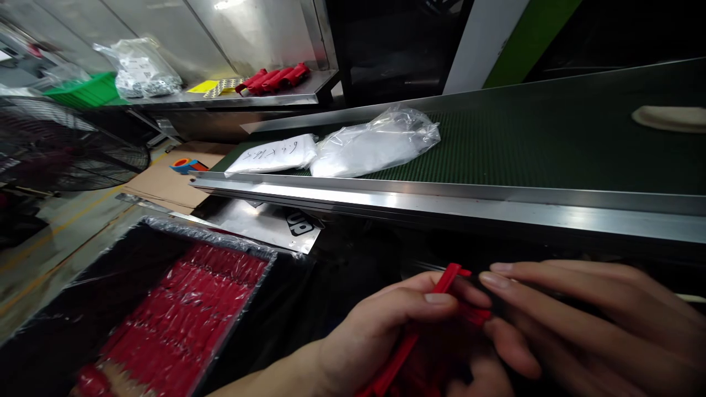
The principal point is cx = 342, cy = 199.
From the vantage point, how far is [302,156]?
412mm

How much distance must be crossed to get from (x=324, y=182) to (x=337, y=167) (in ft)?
0.17

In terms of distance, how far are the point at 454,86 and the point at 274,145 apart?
489 millimetres

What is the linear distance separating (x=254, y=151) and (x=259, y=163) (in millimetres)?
89

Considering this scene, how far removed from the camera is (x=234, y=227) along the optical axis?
66.1 centimetres

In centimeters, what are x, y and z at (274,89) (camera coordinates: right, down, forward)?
(-15.5, -33.5, 40.2)

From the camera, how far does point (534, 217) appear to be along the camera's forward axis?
0.680 feet

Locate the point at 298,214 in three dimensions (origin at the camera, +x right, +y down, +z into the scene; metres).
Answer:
(-0.156, 0.069, 0.627)

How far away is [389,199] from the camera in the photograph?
28.9 centimetres

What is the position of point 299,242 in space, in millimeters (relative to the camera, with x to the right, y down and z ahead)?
(-140, 185, 572)

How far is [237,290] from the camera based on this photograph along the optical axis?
1.726ft

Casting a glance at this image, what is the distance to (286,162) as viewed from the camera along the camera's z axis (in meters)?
0.41

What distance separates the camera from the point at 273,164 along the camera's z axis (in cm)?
41.5

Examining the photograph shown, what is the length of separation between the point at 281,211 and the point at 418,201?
0.53m

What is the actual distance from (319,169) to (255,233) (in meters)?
0.44

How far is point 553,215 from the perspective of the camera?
0.20 meters

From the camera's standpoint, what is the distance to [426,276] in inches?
5.71
